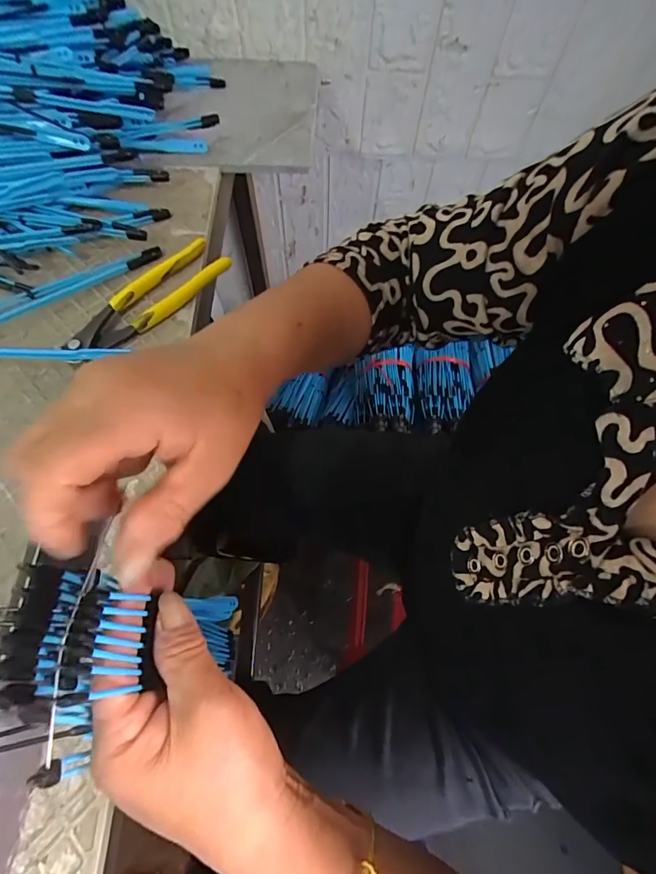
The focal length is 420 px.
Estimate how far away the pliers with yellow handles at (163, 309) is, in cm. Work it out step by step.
Endpoints: (62, 348), (205, 248)
Physical span ≈ 15.6 cm
Apparent span = √((205 - 62)² + (348 - 248)²) = 174 px
Distance from the camera = focal length × physical span / apparent span = 420 × 15.6 / 174 = 37.7 cm
